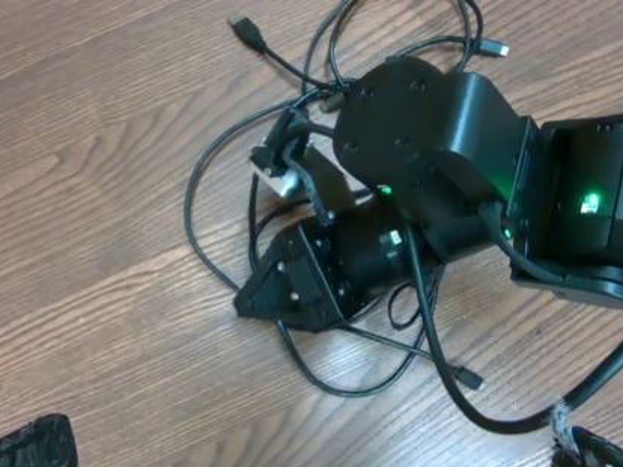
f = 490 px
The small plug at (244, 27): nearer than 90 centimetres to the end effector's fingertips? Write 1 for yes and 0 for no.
1
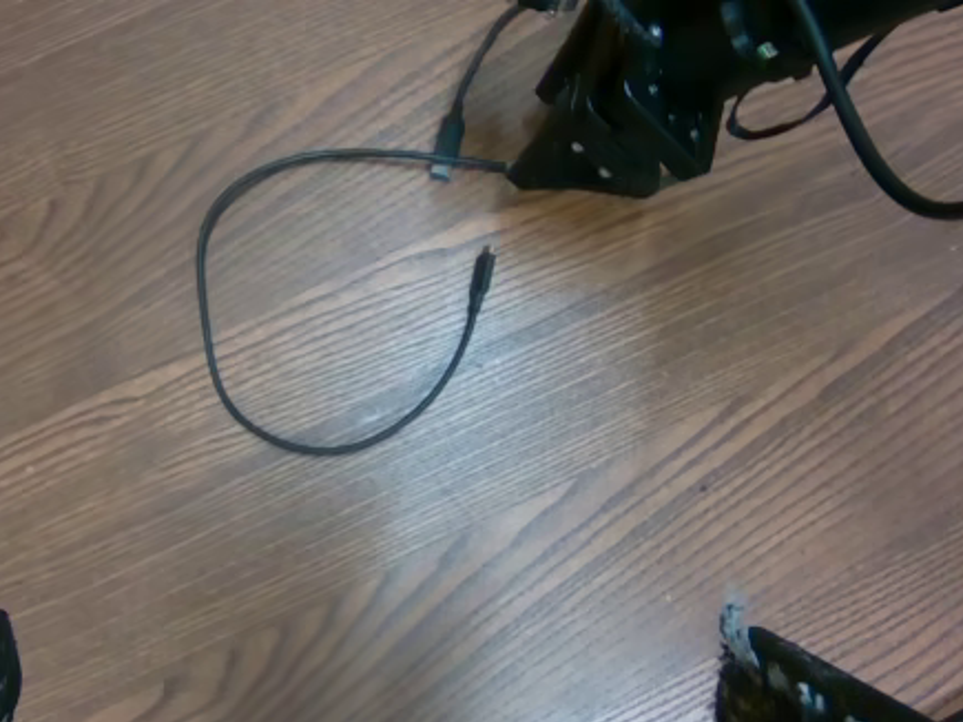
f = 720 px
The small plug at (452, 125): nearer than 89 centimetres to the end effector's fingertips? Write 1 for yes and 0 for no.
1
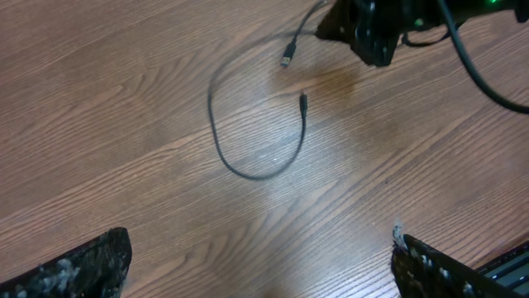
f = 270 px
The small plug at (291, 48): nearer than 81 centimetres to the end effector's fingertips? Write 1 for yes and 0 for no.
1
